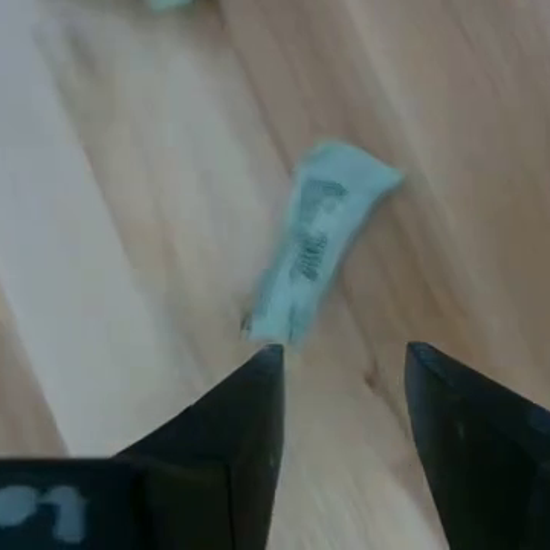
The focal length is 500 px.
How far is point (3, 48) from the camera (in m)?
0.15
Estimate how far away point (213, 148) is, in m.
0.14
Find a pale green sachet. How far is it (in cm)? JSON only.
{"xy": [342, 181], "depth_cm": 13.3}
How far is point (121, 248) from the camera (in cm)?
14.8
